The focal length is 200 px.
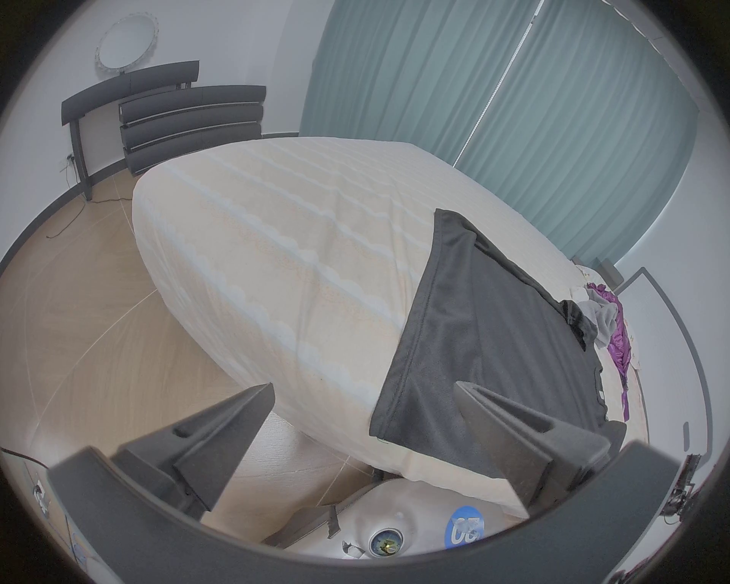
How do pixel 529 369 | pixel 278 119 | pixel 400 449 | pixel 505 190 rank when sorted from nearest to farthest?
pixel 400 449 < pixel 529 369 < pixel 505 190 < pixel 278 119

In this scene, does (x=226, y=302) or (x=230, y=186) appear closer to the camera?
(x=226, y=302)

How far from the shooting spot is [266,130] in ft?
5.239

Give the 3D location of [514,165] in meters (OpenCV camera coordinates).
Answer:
(1.135, -0.955, 1.101)

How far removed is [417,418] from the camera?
0.457ft

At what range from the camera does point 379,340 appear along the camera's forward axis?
175mm

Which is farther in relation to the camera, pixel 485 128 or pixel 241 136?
pixel 241 136

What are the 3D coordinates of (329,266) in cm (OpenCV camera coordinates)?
(-3.7, -2.6, 20.4)

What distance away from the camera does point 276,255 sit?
19.0 cm

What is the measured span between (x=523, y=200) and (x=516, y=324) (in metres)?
1.612

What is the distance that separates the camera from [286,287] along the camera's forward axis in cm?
17.5

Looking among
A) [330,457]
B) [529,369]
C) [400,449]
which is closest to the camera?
[400,449]

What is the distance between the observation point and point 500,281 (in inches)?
12.27

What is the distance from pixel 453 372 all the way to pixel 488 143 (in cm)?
174.0

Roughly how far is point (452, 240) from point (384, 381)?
27.8 cm

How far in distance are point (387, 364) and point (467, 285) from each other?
17.0 centimetres

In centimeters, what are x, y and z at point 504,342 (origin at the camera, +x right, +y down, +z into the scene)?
(18.3, 6.6, 22.0)

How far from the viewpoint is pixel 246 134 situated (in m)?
1.329

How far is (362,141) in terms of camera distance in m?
0.687

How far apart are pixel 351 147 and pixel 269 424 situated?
0.848 m

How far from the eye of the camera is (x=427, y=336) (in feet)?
0.606

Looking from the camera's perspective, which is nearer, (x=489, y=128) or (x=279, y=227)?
(x=279, y=227)

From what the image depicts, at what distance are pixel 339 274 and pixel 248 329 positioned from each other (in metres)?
0.103
